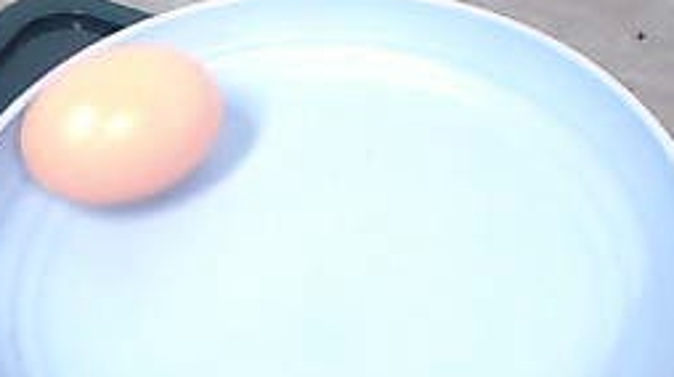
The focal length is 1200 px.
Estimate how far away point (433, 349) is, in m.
0.310
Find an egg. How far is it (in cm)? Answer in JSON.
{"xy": [120, 123], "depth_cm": 31.7}
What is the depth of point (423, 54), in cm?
36.5
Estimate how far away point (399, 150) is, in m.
0.352
